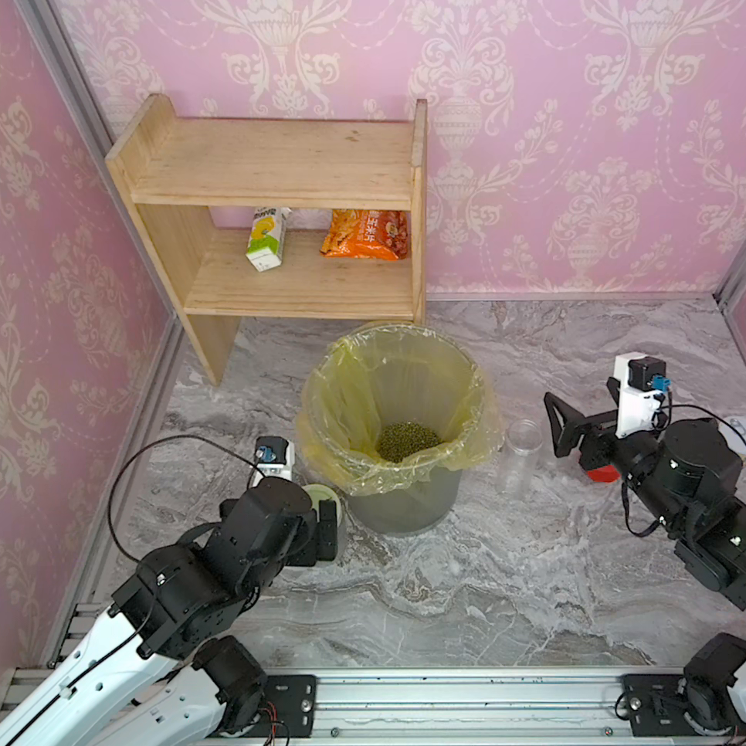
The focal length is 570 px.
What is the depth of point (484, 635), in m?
0.812
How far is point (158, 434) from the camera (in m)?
1.031
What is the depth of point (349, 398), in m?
0.847
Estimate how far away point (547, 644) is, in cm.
80.5
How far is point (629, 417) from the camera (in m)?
0.635
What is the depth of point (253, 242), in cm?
95.4
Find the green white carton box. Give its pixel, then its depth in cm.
(265, 249), 94.2 cm
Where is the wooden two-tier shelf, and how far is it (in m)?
(203, 271), 0.979 m
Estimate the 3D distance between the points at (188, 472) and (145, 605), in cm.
53.0
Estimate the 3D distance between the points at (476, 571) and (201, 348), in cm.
59.2
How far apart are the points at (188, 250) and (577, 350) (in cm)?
74.0
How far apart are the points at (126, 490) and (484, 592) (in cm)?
62.2
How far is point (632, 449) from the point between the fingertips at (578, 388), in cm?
12.3
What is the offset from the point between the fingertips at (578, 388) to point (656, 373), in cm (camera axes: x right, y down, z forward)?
4.7, -2.5, -13.2
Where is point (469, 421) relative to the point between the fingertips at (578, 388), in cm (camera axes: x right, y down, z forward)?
-14.0, 4.0, -1.5
